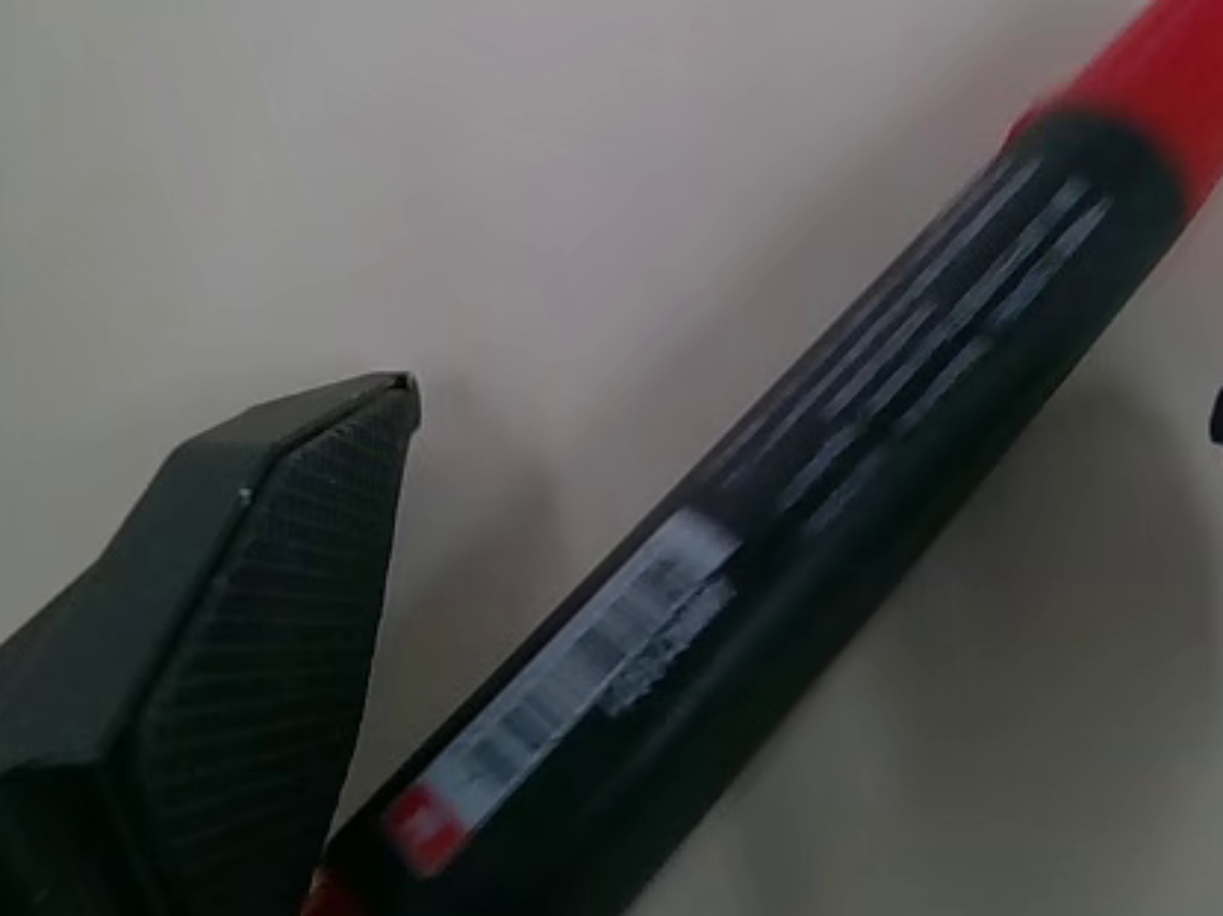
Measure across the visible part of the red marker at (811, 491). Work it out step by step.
Physical size ≈ 1.7 cm
Endpoints: (739, 421), (901, 579)
Size in pixels = √((901 - 739)² + (579 - 421)²) = 226 px
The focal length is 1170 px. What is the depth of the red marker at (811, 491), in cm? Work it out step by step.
Distance from the camera = focal length × physical size / size in pixels = 1170 × 1.7 / 226 = 8.8 cm
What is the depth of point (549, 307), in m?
0.107
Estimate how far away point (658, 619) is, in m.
0.081
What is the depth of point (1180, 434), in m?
0.106
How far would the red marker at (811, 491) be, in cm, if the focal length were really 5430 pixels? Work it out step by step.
Distance from the camera = focal length × physical size / size in pixels = 5430 × 1.7 / 226 = 40.8 cm
